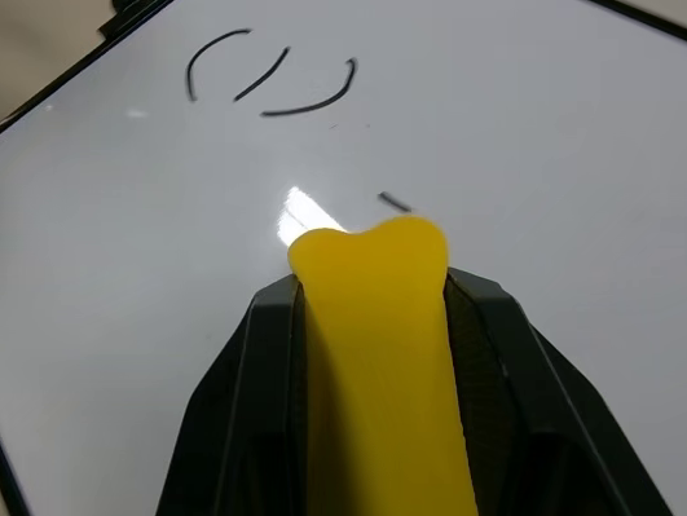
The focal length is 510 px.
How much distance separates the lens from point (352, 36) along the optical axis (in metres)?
0.161

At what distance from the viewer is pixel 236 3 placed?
6.99 inches

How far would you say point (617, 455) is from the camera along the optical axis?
0.062 metres

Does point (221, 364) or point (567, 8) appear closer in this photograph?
point (221, 364)

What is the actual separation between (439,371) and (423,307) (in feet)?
0.038

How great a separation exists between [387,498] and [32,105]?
0.585ft

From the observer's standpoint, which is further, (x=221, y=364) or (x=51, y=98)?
(x=51, y=98)

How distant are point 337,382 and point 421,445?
17mm

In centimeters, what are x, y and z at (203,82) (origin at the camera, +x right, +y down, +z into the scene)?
(-4.6, -5.8, 16.6)

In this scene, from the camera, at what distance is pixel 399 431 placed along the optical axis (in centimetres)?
8.5

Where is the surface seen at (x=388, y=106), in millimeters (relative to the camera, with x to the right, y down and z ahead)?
(13, -44, 148)

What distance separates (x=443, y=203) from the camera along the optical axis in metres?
0.132

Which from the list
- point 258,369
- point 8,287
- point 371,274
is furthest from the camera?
point 8,287

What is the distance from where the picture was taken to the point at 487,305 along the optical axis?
3.19 inches

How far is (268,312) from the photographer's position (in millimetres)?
81

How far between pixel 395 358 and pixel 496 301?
0.065ft

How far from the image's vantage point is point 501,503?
6.8cm

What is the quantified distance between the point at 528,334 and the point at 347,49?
11.7 centimetres

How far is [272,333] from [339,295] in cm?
2.1

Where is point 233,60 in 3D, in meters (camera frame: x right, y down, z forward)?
(-0.036, -0.066, 0.167)

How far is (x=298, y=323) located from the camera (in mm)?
85

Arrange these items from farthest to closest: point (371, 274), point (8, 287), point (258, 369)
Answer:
point (8, 287) → point (371, 274) → point (258, 369)

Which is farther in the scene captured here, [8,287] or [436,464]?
[8,287]
